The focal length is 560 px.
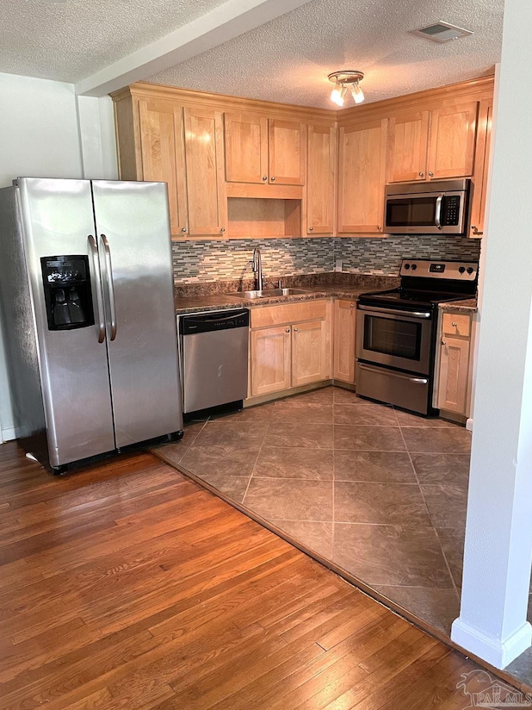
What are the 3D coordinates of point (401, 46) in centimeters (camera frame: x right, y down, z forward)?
(75, -170, 309)

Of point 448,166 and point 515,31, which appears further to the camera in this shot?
point 448,166

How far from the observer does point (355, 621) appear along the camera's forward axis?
2120 mm

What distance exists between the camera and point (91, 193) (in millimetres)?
3225

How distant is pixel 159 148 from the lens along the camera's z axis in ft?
12.8

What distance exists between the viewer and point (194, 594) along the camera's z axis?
2.32m

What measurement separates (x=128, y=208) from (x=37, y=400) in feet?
4.18

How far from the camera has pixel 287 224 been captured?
5.04 meters

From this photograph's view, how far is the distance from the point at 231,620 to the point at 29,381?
2031mm

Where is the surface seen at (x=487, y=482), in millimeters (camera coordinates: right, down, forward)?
(714, 411, 1803)

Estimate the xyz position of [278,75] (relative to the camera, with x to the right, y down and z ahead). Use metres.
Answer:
(0.08, -1.81, 3.62)

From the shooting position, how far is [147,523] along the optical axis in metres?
2.86

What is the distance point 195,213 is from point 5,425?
204cm

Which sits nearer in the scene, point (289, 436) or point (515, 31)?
point (515, 31)

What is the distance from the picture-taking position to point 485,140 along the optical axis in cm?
384

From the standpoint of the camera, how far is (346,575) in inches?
94.4

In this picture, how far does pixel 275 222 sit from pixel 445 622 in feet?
12.2

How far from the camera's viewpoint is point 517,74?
155 centimetres

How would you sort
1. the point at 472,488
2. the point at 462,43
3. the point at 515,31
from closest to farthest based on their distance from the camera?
the point at 515,31 → the point at 472,488 → the point at 462,43

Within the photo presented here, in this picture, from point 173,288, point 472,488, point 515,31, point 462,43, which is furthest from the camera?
point 173,288

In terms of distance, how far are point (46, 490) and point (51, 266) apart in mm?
1281

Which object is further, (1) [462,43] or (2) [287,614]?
(1) [462,43]

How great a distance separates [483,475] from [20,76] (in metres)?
3.63
